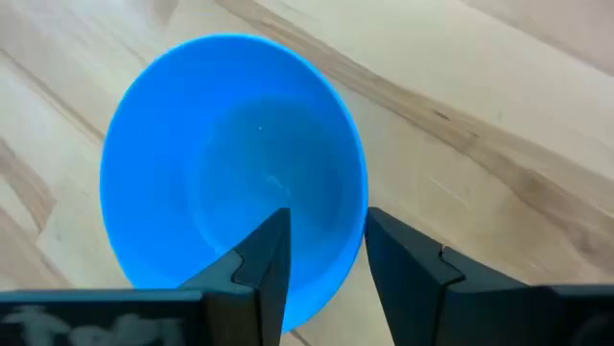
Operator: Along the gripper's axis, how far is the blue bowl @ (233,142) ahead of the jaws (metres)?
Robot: around 0.053 m
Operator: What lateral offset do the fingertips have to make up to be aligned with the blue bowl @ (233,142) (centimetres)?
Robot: 4.6 cm left
